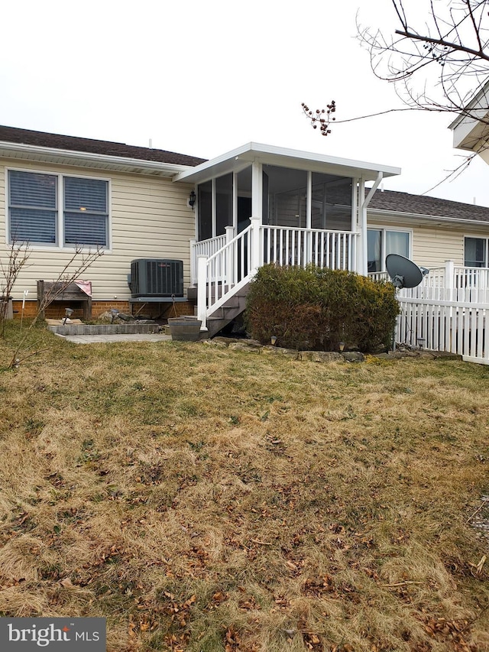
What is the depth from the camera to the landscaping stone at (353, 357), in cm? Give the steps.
Edge pixels: (343, 357), (364, 357)
True size across the line of sight ≈ 32.6 cm
Size in pixels = 364 - 343 = 21 px
Focal length ≈ 510 px
Depth = focal length * true size / size in pixels = 510 * 32.6 / 21 = 791.7 cm
